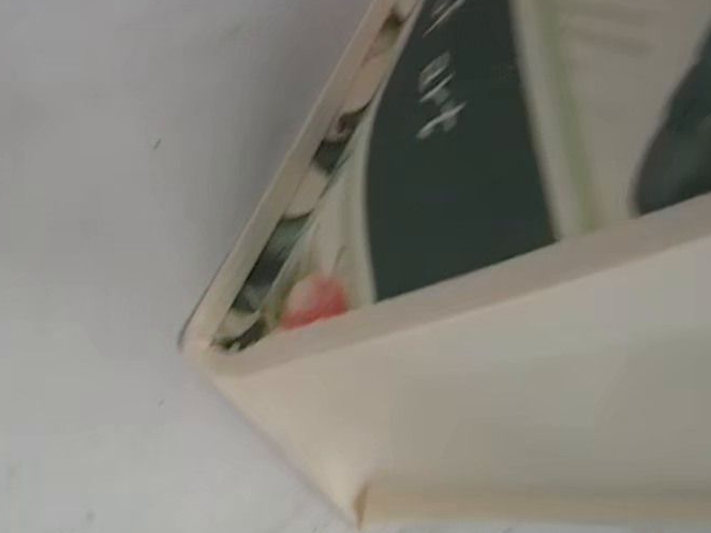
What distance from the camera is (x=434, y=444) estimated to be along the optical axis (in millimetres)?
295

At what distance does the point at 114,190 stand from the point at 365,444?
0.470 feet

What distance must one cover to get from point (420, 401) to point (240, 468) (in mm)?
88

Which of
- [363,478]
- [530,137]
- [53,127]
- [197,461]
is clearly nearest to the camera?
[530,137]

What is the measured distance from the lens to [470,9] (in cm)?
27.6

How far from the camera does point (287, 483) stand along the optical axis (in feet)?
1.091

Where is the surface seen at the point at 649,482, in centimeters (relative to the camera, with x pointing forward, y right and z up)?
(27.0, 9.0, -6.7)

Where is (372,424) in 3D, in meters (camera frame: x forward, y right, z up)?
(0.294, 0.004, -0.058)

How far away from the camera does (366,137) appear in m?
0.302

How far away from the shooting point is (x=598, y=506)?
11.09 inches

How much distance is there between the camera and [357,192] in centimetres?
28.4

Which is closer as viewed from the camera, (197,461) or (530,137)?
(530,137)

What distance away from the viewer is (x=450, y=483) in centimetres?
31.3

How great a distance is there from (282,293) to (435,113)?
0.270ft

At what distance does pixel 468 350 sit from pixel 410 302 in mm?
22

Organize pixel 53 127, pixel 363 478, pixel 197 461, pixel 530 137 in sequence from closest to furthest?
1. pixel 530 137
2. pixel 53 127
3. pixel 197 461
4. pixel 363 478

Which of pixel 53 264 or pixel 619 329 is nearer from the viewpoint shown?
pixel 619 329

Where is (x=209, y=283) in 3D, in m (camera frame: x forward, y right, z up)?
(0.311, -0.064, -0.007)

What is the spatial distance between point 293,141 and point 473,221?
14.9 cm

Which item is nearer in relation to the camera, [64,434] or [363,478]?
[64,434]

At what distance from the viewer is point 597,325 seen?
217 mm

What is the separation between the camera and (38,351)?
242 mm

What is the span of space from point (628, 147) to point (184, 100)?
17.6 cm
